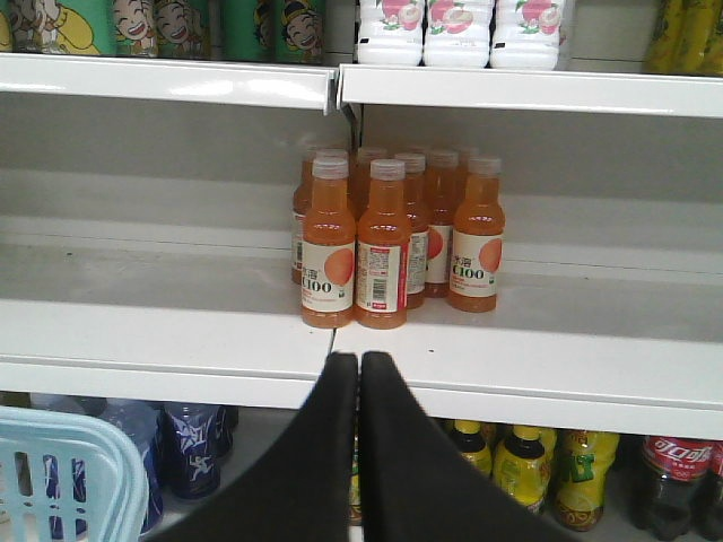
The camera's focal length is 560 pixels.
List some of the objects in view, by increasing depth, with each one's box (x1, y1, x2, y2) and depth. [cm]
1. light blue plastic basket: [0, 406, 148, 542], 30.0 cm
2. green can: [33, 0, 116, 56], 50.4 cm
3. white plastic bottle: [490, 0, 565, 71], 51.6 cm
4. white plastic bottle: [424, 0, 494, 68], 52.2 cm
5. white plastic bottle: [357, 0, 425, 65], 52.4 cm
6. green can: [113, 0, 158, 58], 56.6 cm
7. orange juice bottle: [355, 159, 411, 329], 63.3 cm
8. orange juice bottle: [302, 157, 356, 329], 63.3 cm
9. green can: [155, 0, 211, 60], 65.6 cm
10. yellow bottle: [493, 425, 549, 514], 65.8 cm
11. orange juice bottle: [394, 152, 430, 309], 69.0 cm
12. orange juice bottle: [447, 157, 505, 313], 69.1 cm
13. orange juice bottle: [350, 147, 387, 219], 69.3 cm
14. green can: [275, 0, 325, 64], 70.8 cm
15. dark cola bottle: [630, 436, 713, 541], 72.4 cm
16. yellow bottle: [554, 430, 619, 532], 73.0 cm
17. green can: [221, 0, 273, 62], 73.6 cm
18. orange juice bottle: [424, 149, 459, 298], 73.9 cm
19. orange juice bottle: [291, 146, 347, 285], 75.2 cm

